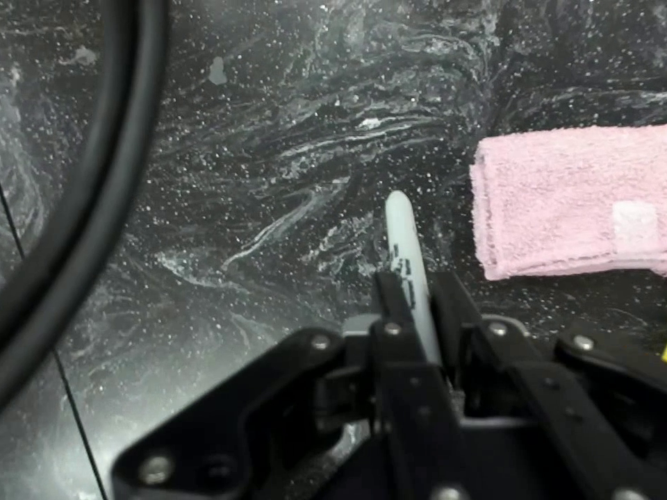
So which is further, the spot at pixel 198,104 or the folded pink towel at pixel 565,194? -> The spot at pixel 198,104 is deeper.
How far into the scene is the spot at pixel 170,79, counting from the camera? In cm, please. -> About 32.7 cm from the camera.
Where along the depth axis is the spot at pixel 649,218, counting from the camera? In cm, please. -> About 26.1 cm from the camera.
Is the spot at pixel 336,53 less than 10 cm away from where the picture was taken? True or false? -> false
